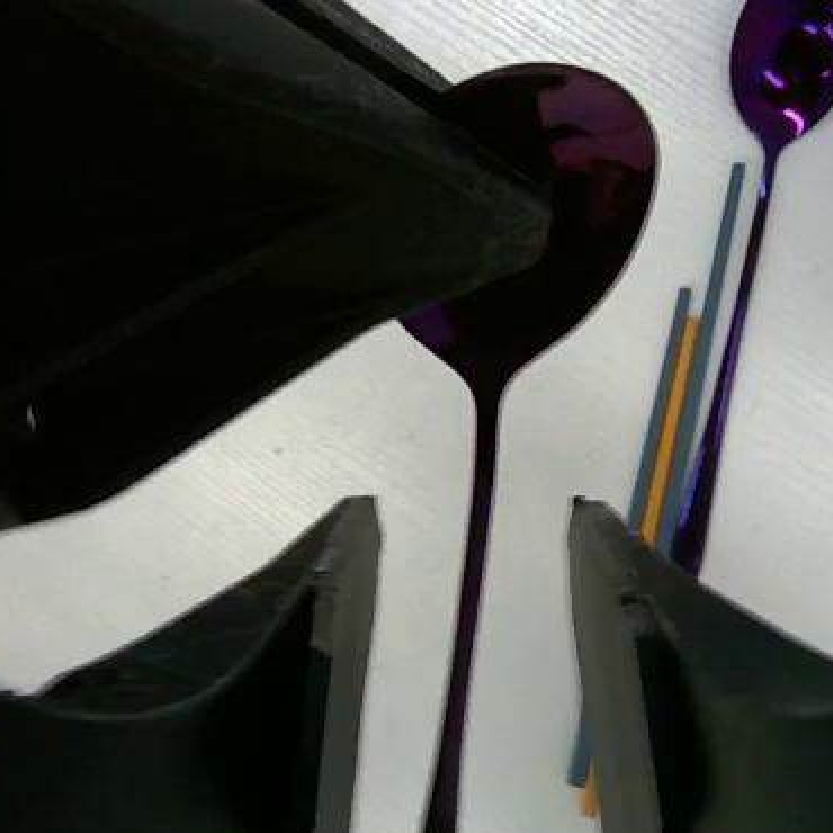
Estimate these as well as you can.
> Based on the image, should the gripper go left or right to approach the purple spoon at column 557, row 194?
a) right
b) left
a) right
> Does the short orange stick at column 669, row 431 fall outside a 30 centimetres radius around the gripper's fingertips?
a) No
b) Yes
a) No
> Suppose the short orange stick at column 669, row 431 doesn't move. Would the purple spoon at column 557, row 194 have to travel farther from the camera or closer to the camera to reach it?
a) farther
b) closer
a) farther
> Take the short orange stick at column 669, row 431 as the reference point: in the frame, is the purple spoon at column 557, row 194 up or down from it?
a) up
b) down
a) up
